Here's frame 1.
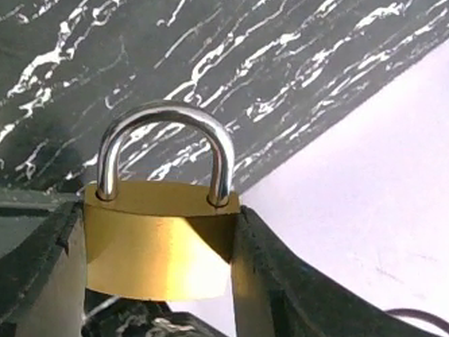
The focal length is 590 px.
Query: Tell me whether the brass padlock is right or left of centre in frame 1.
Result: Left
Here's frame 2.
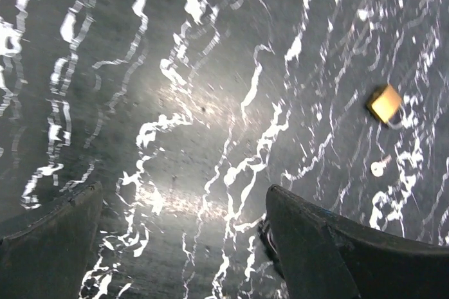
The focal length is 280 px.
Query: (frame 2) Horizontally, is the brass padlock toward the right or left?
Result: Right
